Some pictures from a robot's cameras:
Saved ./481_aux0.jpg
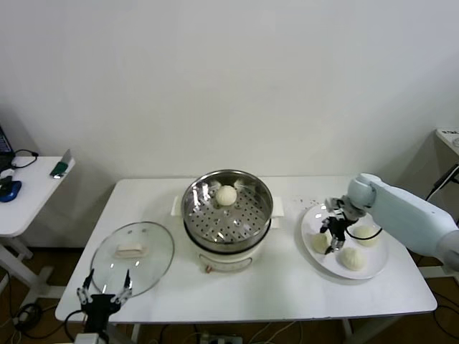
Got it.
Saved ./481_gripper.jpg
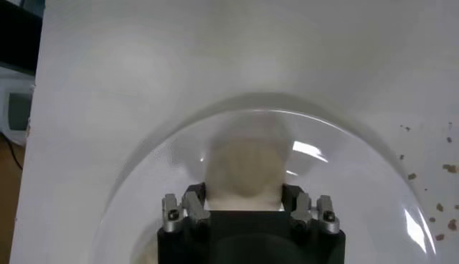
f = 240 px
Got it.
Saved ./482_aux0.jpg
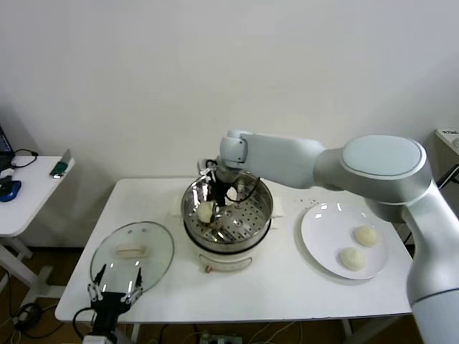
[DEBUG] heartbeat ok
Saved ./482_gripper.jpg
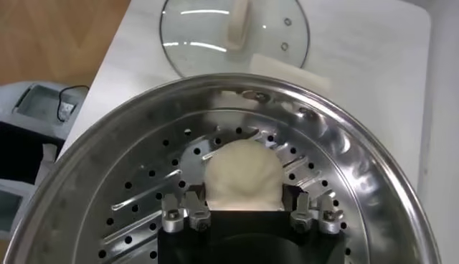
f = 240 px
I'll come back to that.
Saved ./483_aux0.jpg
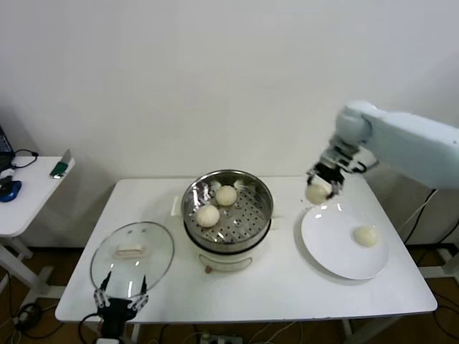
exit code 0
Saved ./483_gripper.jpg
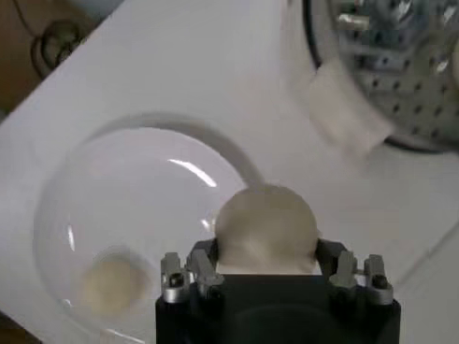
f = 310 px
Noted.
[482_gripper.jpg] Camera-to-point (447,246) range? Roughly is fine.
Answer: Approximately 353 mm.
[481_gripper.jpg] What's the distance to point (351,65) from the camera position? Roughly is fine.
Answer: Around 255 mm.
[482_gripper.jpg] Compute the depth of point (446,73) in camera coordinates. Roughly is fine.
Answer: I'd estimate 444 mm.
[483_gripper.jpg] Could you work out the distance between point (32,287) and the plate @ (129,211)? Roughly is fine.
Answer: Approximately 184 mm.
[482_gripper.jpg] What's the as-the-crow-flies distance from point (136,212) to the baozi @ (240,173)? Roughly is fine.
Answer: Somewhere around 119 mm.
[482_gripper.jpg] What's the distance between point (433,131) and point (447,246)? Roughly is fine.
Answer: 196 mm
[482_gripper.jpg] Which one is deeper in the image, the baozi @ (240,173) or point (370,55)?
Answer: I think point (370,55).
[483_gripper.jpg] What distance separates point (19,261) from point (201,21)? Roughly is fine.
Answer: Just about 434 mm.
